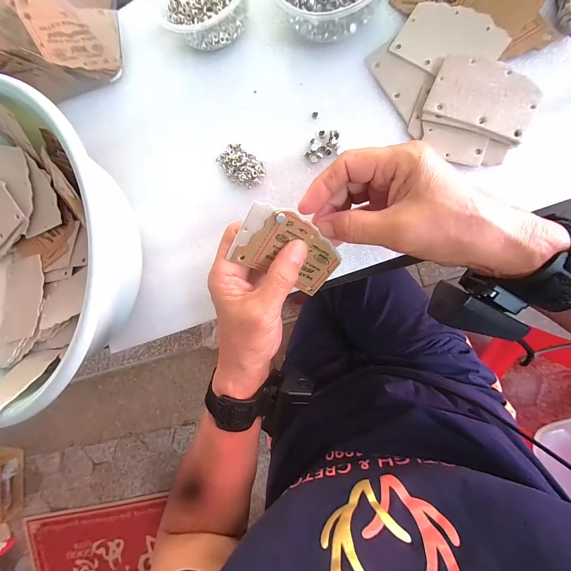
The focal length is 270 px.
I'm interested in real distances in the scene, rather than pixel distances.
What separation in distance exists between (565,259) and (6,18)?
55.2 cm

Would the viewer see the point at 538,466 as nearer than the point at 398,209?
No

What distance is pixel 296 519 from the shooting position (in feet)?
0.634

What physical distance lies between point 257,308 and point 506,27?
1.046 ft

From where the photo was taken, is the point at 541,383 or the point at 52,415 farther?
the point at 52,415

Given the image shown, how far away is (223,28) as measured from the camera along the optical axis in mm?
268

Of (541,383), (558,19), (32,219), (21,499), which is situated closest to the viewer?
(558,19)

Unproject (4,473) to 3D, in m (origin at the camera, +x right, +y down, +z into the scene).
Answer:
(-1.341, 0.896, 1.270)

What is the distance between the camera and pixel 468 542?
0.504ft

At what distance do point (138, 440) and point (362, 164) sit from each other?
1448 mm

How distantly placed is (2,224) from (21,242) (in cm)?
3.3

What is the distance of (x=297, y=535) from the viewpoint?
181 mm

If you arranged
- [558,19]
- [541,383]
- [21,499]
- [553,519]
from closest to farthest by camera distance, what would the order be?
[553,519] < [558,19] < [541,383] < [21,499]

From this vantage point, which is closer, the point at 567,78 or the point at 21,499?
the point at 567,78

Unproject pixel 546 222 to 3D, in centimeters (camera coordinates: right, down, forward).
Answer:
(15.5, -3.7, 15.8)

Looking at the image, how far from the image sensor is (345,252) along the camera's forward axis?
259 millimetres

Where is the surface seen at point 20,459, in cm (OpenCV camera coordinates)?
(-129.8, 85.1, 130.3)

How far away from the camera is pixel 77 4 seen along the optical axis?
278 millimetres

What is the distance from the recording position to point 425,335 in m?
0.391

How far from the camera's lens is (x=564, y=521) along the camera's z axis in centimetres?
14.6

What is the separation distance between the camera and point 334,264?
21.7 centimetres

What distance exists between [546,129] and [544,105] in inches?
0.74

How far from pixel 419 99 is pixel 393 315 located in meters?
0.276
